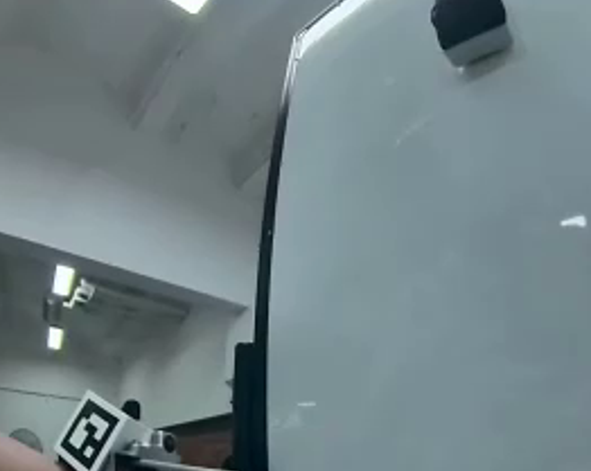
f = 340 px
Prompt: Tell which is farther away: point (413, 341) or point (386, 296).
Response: point (386, 296)

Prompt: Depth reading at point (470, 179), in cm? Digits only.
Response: 20.9

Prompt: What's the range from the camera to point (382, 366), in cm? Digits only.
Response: 19.6

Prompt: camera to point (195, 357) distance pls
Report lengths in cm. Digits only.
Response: 376.5

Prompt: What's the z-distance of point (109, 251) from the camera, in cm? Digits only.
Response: 226.5

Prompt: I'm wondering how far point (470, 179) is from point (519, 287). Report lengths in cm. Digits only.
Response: 8.6

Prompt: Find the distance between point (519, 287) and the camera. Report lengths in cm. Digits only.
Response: 15.0

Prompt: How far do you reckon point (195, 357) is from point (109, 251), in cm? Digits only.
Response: 194.7

